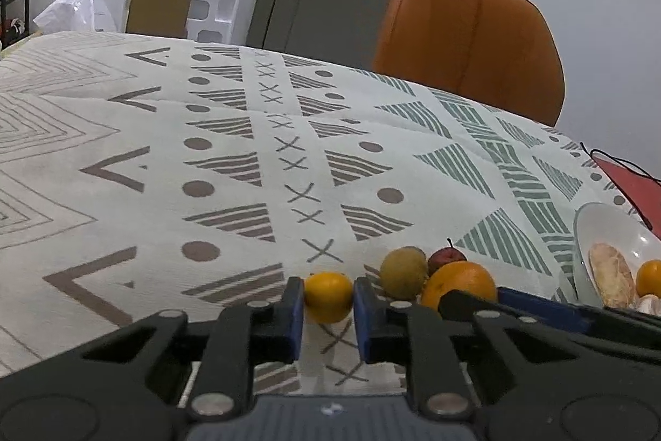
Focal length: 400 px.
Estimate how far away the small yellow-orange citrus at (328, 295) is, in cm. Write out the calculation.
Physical span ≈ 2.0 cm
Edges: (328, 271), (328, 324)
Span in the image = 324 - 271 = 53 px
Depth = focal length × physical span / span in the image = 400 × 2.0 / 53 = 15.1 cm
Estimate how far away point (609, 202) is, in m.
0.39
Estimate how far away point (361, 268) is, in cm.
21.2
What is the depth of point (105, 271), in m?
0.16
